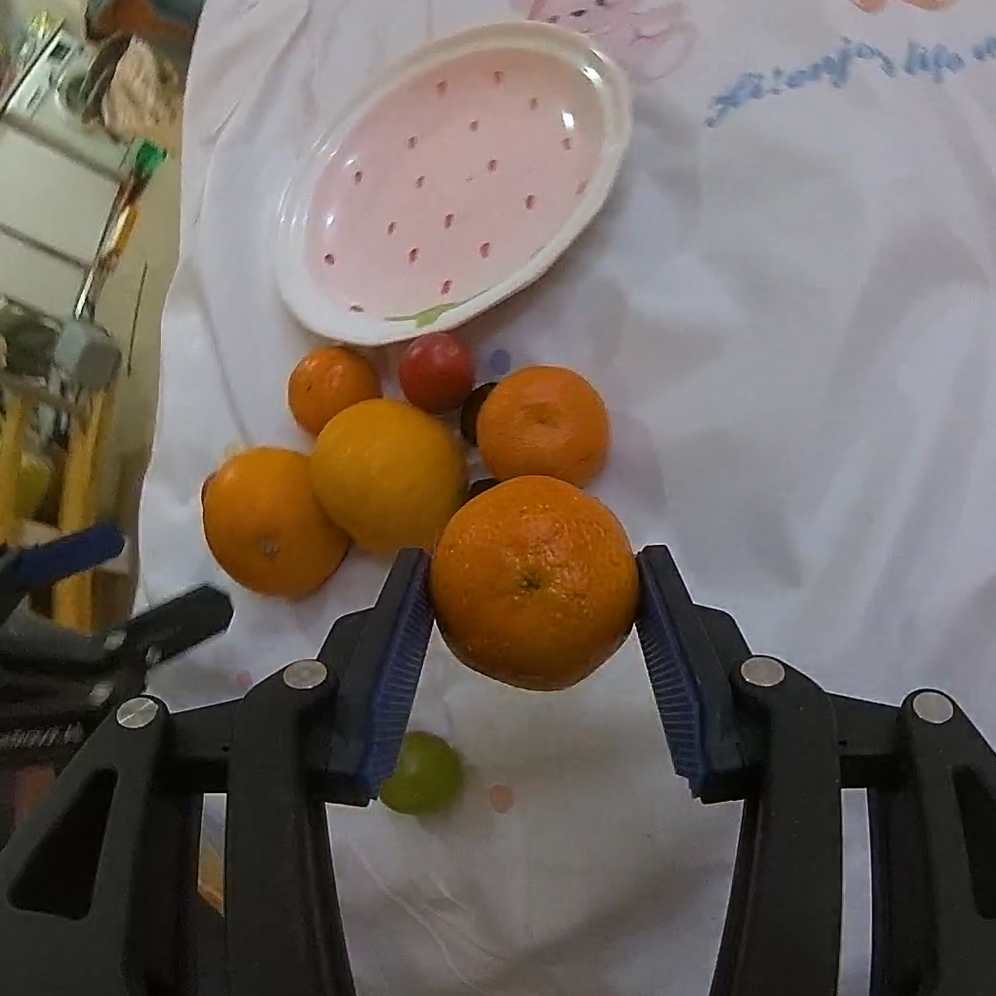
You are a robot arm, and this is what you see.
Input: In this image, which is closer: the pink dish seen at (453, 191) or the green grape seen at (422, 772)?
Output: green grape
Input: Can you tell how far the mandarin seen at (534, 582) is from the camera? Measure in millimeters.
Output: 96
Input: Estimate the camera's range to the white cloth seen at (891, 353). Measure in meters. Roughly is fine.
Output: 0.16
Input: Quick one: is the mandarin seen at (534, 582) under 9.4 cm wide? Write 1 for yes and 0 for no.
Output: 1
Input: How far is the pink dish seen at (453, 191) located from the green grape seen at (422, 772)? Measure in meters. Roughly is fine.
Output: 0.26
